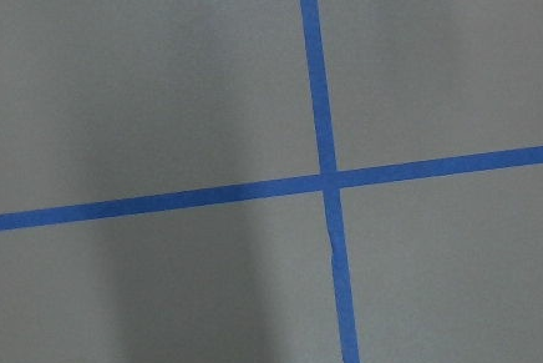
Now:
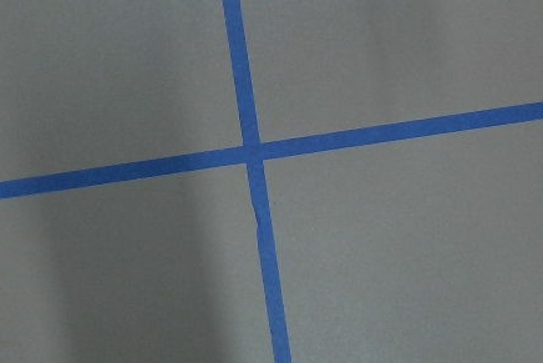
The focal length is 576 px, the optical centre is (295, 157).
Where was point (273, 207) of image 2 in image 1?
[348, 235]
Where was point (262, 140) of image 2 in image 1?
[339, 168]
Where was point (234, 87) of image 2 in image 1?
[313, 116]
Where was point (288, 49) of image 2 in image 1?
[367, 79]
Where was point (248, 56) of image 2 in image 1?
[327, 86]
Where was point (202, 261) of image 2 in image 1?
[277, 286]
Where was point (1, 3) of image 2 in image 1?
[91, 31]
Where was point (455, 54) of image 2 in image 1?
[534, 87]
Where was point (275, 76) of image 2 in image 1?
[354, 106]
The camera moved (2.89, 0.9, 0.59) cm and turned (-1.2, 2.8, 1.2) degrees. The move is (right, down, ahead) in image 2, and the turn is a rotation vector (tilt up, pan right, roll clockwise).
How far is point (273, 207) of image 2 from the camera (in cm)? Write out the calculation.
In image 1: (348, 235)
Lens distortion: small
Corrected for the turn = (348, 235) rotated by (1.2, -2.8, -1.2) degrees = (321, 222)
Parallax in x = 321 - 273 = 48 px
Pixels from centre = 321 - 295 = 26 px
Depth = (focal length × move right - pixels from centre × move ahead) / parallax = (576 × 2.89 - 26 × 0.59) / 48 = (1664.64 - 15.34) / 48 = 1649.3 / 48 = 34.4 cm
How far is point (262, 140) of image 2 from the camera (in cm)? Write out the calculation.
In image 1: (339, 168)
Lens distortion: small
Corrected for the turn = (339, 168) rotated by (1.2, -2.8, -1.2) degrees = (311, 155)
Parallax in x = 311 - 262 = 49 px
Pixels from centre = 311 - 295 = 16 px
Depth = (focal length × move right - pixels from centre × move ahead) / parallax = (576 × 2.89 - 16 × 0.59) / 49 = (1664.64 - 9.44) / 49 = 1655.2 / 49 = 33.8 cm
